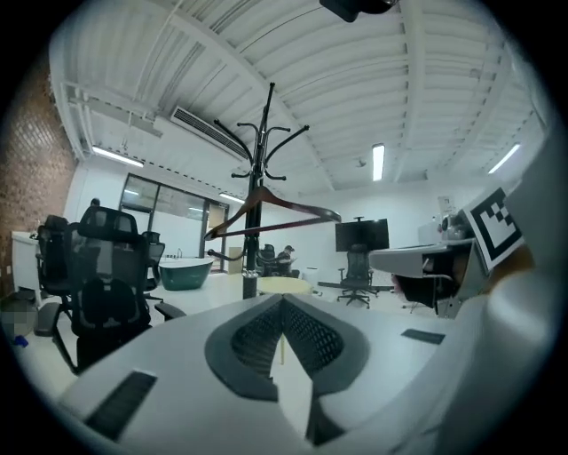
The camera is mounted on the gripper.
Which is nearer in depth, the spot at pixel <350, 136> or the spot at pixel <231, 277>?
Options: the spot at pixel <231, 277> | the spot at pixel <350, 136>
the spot at pixel <350, 136>
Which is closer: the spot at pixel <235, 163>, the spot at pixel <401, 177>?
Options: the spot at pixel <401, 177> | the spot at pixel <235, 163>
the spot at pixel <235, 163>
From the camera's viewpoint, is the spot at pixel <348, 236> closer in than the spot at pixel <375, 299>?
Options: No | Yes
No
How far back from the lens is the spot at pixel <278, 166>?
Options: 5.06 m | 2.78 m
5.06 m
